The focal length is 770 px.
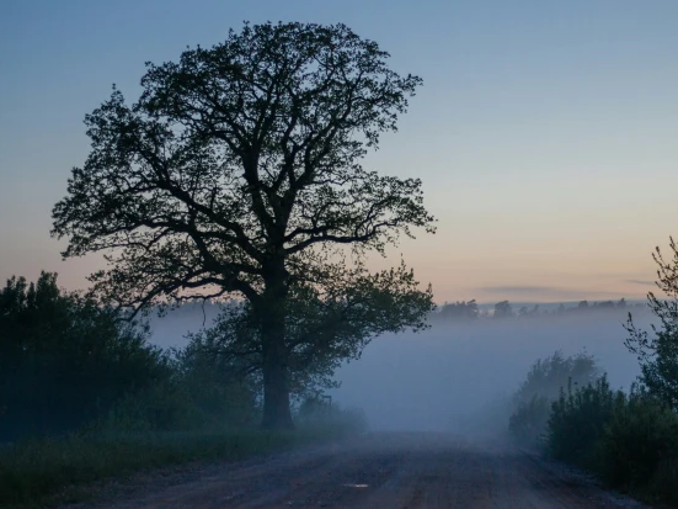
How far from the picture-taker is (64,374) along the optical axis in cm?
3290

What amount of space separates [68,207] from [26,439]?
10861 mm

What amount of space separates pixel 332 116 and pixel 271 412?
40.7 feet

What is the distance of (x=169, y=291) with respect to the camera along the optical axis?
31.0 meters

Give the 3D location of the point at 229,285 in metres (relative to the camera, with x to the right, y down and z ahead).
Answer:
(-4.42, 1.24, 31.39)

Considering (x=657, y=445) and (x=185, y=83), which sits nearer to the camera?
(x=657, y=445)

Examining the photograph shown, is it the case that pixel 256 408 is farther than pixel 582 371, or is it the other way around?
pixel 582 371

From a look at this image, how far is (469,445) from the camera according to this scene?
32.9 m

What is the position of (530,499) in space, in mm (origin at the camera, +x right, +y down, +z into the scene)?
(3439, 4387, 13684)

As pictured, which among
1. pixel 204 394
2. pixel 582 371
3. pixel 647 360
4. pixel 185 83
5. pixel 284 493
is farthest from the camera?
pixel 582 371

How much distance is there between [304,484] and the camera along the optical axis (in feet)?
50.7

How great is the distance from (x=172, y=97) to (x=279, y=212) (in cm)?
598

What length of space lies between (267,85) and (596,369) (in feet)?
187

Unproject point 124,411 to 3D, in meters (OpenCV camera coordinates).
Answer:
(-8.05, 5.89, 29.41)

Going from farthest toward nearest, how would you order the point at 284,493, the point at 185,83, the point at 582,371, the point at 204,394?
the point at 582,371 → the point at 204,394 → the point at 185,83 → the point at 284,493

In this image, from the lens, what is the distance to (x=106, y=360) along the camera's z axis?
107ft

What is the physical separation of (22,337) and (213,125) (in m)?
13.4

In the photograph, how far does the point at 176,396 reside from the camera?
31.0 meters

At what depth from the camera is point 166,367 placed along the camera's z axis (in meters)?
34.3

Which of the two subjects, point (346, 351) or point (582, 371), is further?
point (582, 371)

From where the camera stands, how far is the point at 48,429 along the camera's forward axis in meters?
33.4

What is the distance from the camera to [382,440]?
36.9m

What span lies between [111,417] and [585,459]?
1619 cm
